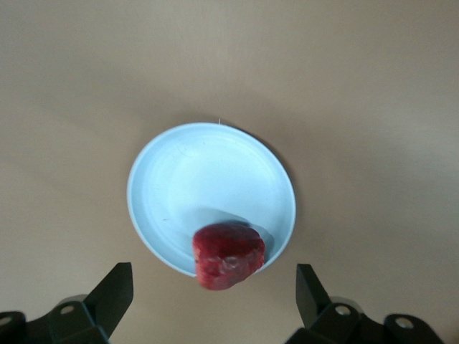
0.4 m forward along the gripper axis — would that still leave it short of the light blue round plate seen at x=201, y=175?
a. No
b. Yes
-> a
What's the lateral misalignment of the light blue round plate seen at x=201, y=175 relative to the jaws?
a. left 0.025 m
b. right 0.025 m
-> a
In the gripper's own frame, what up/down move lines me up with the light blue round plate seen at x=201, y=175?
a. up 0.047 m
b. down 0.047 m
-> a
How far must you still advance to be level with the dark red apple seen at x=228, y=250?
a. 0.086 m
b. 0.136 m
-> b
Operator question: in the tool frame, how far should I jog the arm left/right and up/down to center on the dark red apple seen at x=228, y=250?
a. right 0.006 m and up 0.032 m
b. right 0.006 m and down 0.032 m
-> b
